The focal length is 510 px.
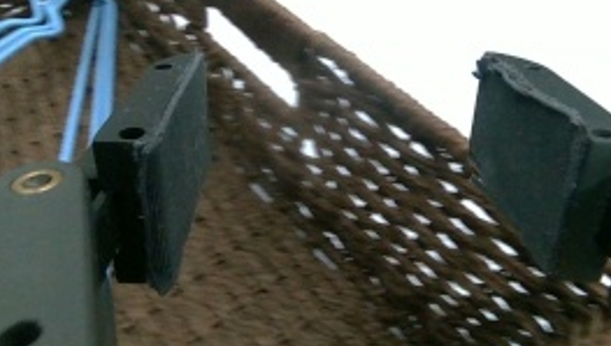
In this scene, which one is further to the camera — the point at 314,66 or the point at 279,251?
the point at 279,251

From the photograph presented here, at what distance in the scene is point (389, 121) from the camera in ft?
0.636

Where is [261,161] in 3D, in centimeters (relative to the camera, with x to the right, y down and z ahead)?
(-2.4, -0.7, 27.9)

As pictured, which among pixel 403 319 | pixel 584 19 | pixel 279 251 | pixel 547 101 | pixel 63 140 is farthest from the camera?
pixel 584 19

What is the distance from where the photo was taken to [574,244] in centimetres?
8.9

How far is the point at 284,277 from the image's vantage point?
0.845 ft

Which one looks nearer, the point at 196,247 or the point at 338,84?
the point at 338,84

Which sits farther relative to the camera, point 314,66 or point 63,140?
point 63,140

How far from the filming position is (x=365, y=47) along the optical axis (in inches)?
15.16

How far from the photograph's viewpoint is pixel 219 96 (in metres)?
0.282

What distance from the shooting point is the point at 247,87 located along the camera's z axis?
0.263m

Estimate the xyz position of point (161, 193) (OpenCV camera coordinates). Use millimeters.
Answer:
(-24, 3, 83)

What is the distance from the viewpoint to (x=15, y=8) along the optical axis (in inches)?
13.52

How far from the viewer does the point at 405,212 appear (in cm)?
20.6

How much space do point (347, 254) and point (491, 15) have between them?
290 mm

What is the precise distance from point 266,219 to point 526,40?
0.285 meters

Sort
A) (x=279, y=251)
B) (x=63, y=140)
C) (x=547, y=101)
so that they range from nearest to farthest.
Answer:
1. (x=547, y=101)
2. (x=279, y=251)
3. (x=63, y=140)

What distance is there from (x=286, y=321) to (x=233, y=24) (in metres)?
0.147

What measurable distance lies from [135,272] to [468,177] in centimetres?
12.3

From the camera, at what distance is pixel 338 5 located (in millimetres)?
416

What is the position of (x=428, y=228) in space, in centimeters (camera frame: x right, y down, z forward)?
(4.8, 2.2, 20.0)

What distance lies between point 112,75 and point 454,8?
292 mm

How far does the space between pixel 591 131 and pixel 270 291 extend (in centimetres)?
19.4
